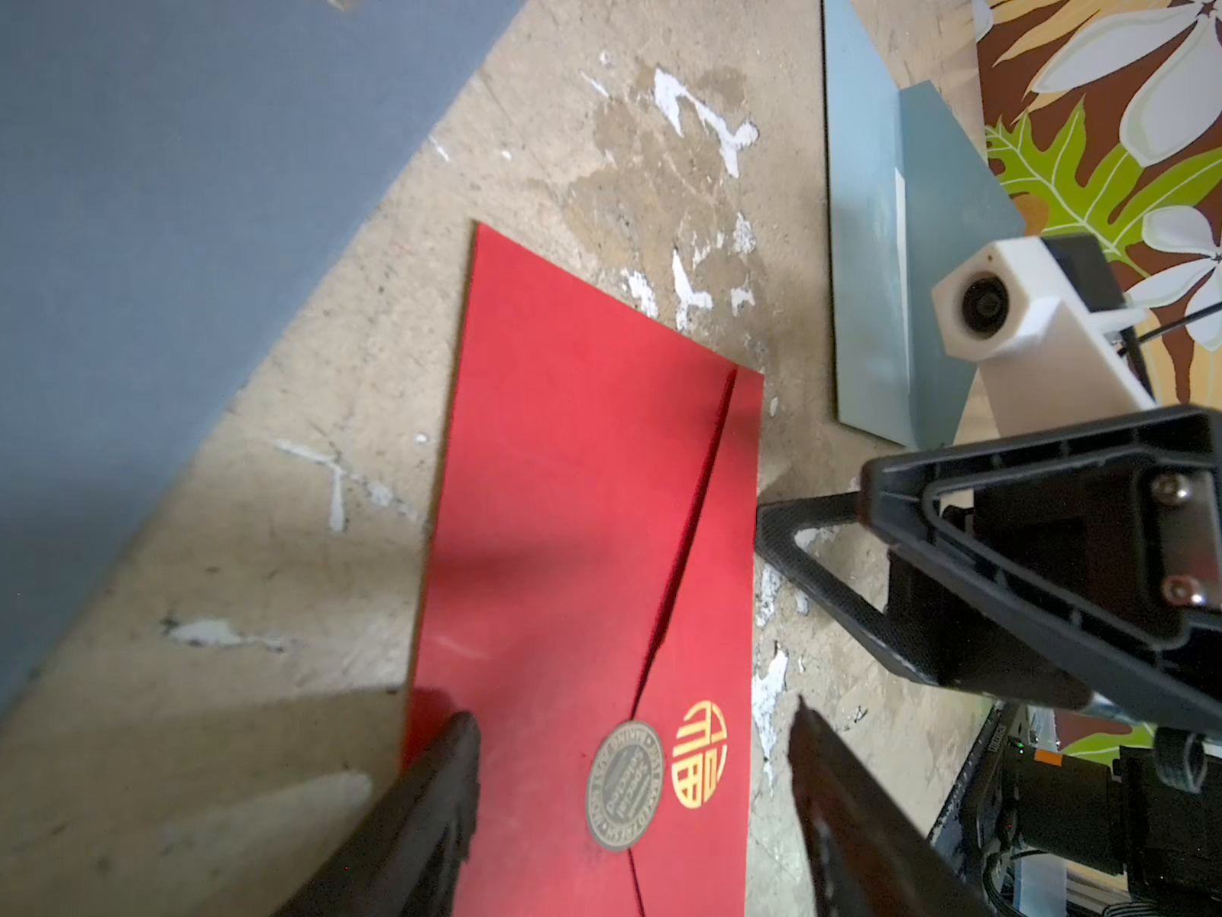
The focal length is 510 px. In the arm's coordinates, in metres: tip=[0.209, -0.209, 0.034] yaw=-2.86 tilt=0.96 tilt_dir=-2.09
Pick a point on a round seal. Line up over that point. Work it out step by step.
Round seal: at (624, 785)
Where the gripper would land: (560, 709)
Offset right in the picture ≈ 0.019 m
Offset up in the picture ≈ -0.020 m
Picture right, in the arm's axes = (cos(yaw), sin(yaw)) = (cos(-2.86), sin(-2.86)) = (-0.961, -0.278)
Picture up, in the arm's axes = (-sin(yaw), cos(yaw)) = (0.278, -0.961)
Move = offset right * picture right + offset up * picture up = 0.019 * (-0.961, -0.278) + (-0.020) * (0.278, -0.961) = (-0.024, 0.014) m
Goal = tip + move = (0.209, -0.209) + (-0.024, 0.014) = (0.185, -0.195) m
Distance to move = sqrt((-0.024)^2 + 0.014^2) = 0.028 m
Already lined up (within 0.02 m)? 0.028 >= 0.02, so no
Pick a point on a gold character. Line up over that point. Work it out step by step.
Gold character: at (698, 755)
Where the gripper would land: (560, 709)
Offset right in the picture ≈ 0.048 m
Offset up in the picture ≈ -0.022 m
Picture right, in the arm's axes = (cos(yaw), sin(yaw)) = (cos(-2.86), sin(-2.86)) = (-0.961, -0.278)
Picture up, in the arm's axes = (-sin(yaw), cos(yaw)) = (0.278, -0.961)
Move = offset right * picture right + offset up * picture up = 0.048 * (-0.961, -0.278) + (-0.022) * (0.278, -0.961) = (-0.052, 0.008) m
Goal = tip + move = (0.209, -0.209) + (-0.052, 0.008) = (0.157, -0.201) m
Distance to move = sqrt((-0.052)^2 + 0.008^2) = 0.053 m
Already lined up (within 0.02 m)? 0.053 >= 0.02, so no
